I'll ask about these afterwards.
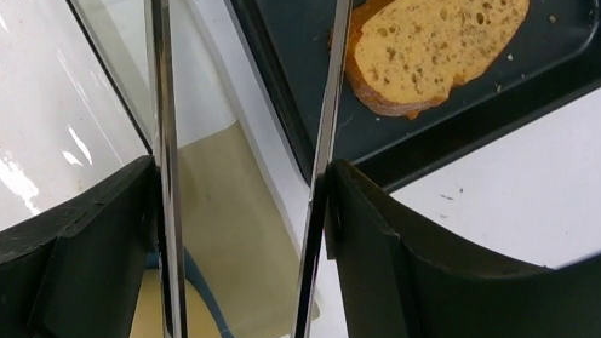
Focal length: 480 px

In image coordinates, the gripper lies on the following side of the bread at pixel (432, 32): left.
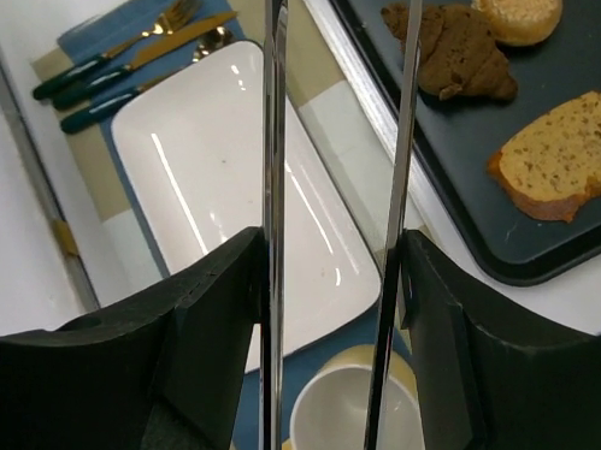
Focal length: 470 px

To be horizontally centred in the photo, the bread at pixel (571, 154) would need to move left.
